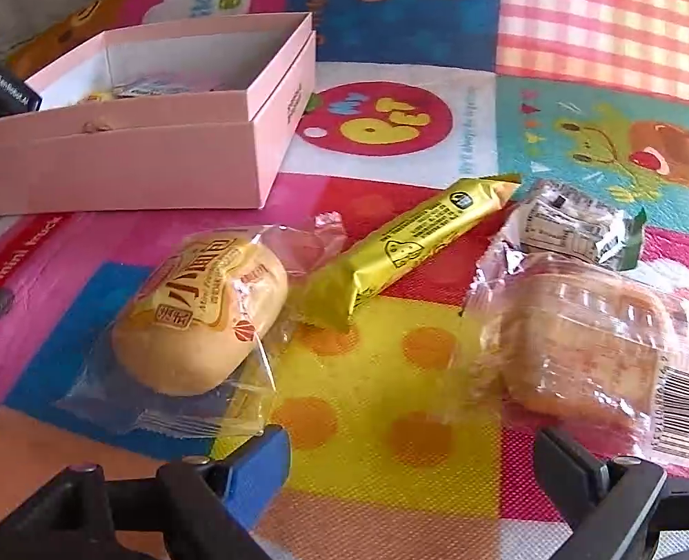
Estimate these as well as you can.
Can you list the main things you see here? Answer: Wrapped breads, snack packets, pink box, colorful mat
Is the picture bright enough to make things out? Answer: Yes, it's brightly lit
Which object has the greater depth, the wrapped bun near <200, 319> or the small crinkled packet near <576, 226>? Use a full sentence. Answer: Seen from the camera, of the wrapped bun near <200, 319> and the small crinkled packet near <576, 226> the further one is the small crinkled packet.
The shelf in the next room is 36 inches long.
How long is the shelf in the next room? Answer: The shelf in the next room is 36 inches long.
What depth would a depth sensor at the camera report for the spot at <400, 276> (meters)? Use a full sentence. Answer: The camera is separated from the spot at <400, 276> by 0.215 meters.
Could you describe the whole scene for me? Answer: Several packaged snacks, including two breads in clear wrappers and a shiny yellow packet, lie on a colorful patterned mat. An open pink box sits at the upper left, and two dark gripper fingers reach in from the bottom edge.
